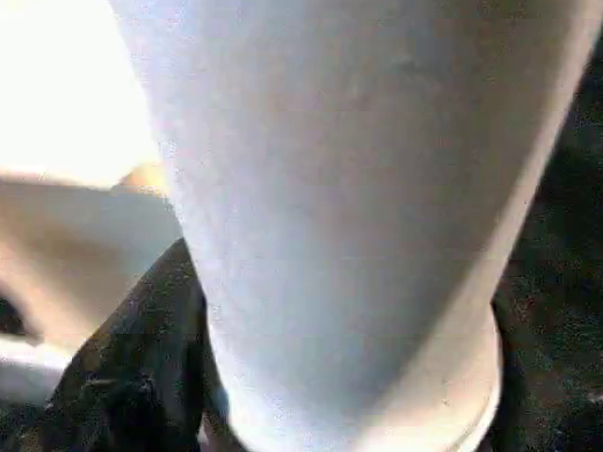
* **the tube at (350, 176) camera depth:** 4.5 centimeters
* **depth at point (494, 78):** 4.0 centimeters
* **sensor-to-point (505, 48) distance:** 3.8 centimeters
* **point (482, 384) depth value:** 7.3 centimeters
* **point (389, 384) range from camera:** 6.5 centimeters
* **point (466, 440) camera depth:** 7.3 centimeters
